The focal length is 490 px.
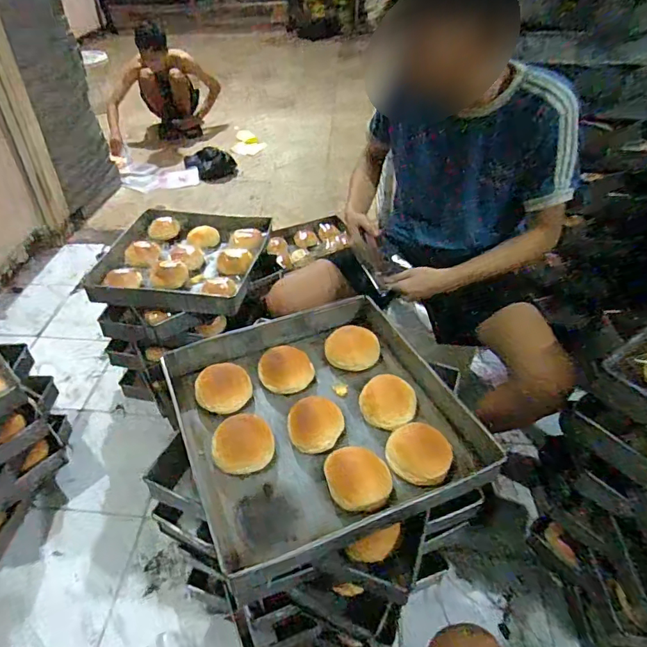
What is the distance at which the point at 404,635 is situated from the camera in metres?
1.04

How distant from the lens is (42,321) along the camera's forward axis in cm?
188.9

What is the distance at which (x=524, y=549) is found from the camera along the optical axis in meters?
1.19

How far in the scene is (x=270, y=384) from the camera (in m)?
0.86

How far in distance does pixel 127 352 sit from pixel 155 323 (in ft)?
1.08

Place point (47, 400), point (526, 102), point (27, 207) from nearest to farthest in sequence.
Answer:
point (526, 102), point (47, 400), point (27, 207)

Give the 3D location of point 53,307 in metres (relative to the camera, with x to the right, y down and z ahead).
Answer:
(-1.141, -0.066, 1.972)

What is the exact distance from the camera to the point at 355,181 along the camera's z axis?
130.7cm

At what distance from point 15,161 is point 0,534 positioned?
1621mm

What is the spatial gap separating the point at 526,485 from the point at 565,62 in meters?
1.08

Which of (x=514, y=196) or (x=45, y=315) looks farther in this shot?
(x=45, y=315)

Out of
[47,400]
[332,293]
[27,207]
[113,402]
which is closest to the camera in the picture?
[332,293]

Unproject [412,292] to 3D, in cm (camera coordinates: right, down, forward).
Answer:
(19.5, -6.9, 109.0)

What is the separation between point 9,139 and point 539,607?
2471 millimetres

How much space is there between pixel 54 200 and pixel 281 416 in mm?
2051

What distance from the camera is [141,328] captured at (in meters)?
1.28

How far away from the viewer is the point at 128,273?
129.0 centimetres

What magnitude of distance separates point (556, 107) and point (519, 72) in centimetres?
10.0

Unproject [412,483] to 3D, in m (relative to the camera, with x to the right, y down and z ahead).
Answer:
(0.128, 0.235, 0.726)

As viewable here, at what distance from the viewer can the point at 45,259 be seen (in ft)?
7.38

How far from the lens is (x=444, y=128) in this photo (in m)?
1.13

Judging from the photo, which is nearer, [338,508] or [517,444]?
[338,508]

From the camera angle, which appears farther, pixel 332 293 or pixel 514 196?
pixel 332 293
